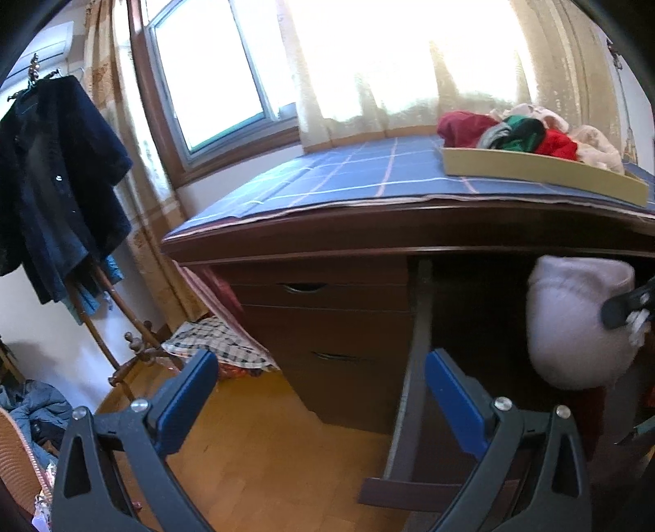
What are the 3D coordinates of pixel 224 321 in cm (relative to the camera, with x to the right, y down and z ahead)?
(-21.0, 9.1, 51.7)

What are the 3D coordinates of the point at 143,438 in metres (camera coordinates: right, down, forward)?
(-0.050, 0.045, 0.046)

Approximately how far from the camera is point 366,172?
1.035 feet

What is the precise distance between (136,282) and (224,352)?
75.4cm

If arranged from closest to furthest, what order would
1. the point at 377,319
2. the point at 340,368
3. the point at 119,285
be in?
the point at 377,319
the point at 340,368
the point at 119,285

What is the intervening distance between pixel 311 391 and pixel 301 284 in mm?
358

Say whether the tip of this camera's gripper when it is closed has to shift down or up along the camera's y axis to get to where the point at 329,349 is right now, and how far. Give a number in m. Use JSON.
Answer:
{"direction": "down", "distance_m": 0.091}

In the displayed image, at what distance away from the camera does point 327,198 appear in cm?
24.9

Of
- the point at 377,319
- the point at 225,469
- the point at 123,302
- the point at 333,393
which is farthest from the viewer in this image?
the point at 123,302

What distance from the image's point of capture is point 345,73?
541 millimetres

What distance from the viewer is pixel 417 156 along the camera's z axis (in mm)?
349

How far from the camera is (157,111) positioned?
869mm

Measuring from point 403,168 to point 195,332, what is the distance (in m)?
1.174

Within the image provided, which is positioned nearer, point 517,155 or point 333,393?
point 517,155

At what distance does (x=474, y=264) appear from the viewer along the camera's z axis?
0.328 meters

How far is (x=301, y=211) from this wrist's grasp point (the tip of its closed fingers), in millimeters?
159

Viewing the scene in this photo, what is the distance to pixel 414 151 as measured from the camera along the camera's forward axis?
39.2 centimetres

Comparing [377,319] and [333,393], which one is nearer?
[377,319]

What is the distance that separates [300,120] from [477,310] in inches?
29.24

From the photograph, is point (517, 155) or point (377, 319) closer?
point (517, 155)

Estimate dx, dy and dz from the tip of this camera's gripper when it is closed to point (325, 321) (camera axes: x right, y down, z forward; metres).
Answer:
(0.008, 0.032, 0.267)

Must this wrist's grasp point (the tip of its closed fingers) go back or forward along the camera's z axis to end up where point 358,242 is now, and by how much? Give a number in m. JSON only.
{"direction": "forward", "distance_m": 0.120}

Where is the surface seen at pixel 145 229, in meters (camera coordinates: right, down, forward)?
(-0.903, -0.260, 1.053)

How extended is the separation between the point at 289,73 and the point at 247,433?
126.5 centimetres

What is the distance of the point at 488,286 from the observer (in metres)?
0.288

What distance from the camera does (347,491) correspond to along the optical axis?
1.826 ft

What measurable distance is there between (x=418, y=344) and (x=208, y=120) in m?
1.236
